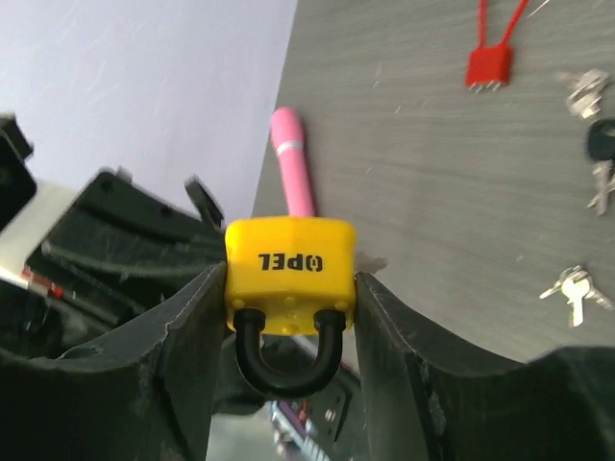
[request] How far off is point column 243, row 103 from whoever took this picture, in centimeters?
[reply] 74.1 centimeters.
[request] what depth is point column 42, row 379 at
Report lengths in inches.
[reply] 1.7 inches.
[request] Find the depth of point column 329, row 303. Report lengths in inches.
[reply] 5.0 inches.
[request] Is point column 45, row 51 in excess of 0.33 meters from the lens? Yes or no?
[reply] Yes.
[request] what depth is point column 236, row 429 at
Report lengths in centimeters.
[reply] 68.1 centimeters.
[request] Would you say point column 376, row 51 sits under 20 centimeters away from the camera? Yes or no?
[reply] No.
